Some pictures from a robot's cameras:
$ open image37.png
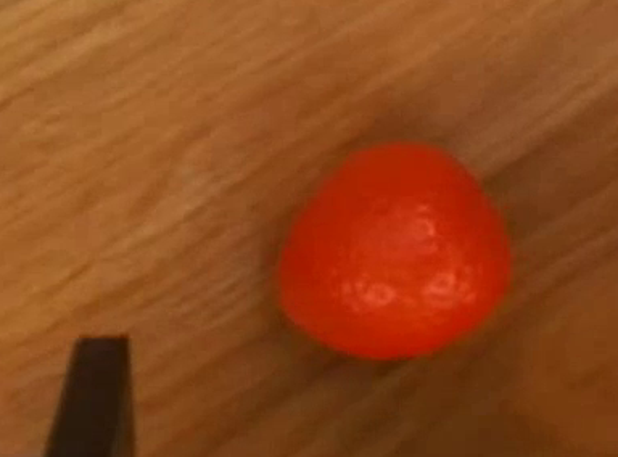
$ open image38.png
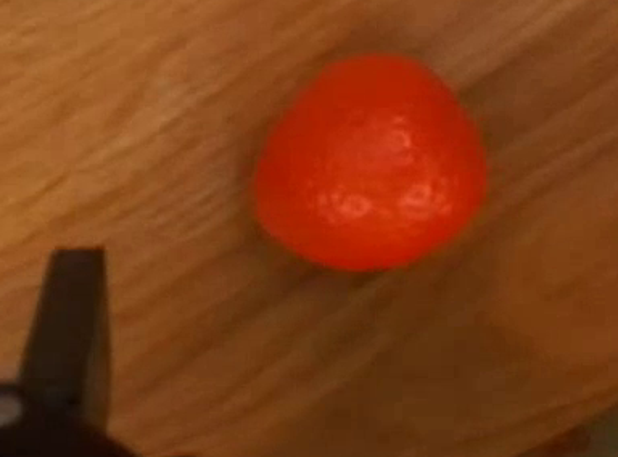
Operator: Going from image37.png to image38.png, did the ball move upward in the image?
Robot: yes
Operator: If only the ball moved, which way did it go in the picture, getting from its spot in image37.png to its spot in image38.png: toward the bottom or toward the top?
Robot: toward the top
